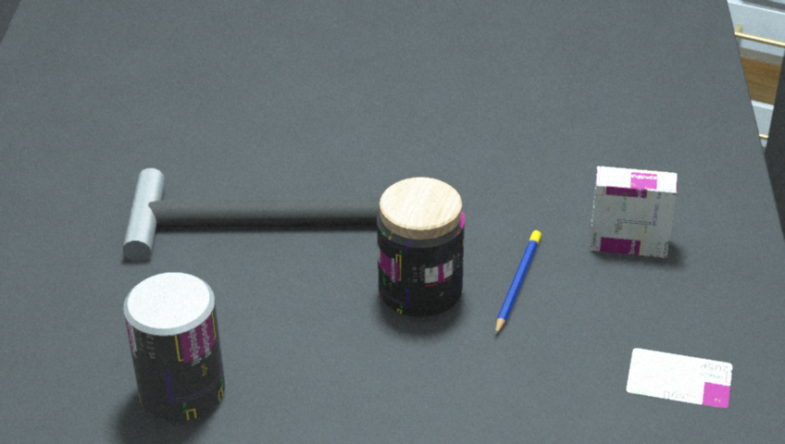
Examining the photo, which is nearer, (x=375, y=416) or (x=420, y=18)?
(x=375, y=416)

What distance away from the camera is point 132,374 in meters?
1.275

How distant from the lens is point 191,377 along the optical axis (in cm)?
119.7

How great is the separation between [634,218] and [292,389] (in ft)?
1.179

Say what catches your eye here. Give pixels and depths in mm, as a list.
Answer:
- jar [420, 247]: 1264 mm
- card [679, 378]: 1262 mm

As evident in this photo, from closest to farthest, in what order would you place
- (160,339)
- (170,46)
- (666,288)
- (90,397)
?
(160,339) → (90,397) → (666,288) → (170,46)

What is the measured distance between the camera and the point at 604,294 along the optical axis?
134.6 centimetres

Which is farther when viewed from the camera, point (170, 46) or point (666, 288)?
point (170, 46)

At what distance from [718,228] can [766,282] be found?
0.083 meters

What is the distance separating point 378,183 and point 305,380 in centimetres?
28.0

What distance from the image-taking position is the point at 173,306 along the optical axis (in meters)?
1.180

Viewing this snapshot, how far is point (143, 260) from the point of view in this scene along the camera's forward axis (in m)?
1.387

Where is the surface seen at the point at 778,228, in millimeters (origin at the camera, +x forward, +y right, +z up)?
(1415, 376, -6)

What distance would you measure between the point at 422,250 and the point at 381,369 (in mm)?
111

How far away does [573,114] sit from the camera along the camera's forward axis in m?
1.562

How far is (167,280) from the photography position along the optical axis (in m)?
1.204

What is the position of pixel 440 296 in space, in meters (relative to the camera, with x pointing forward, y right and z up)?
(1.306, 0.043, -0.067)

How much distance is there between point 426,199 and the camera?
128.3 centimetres
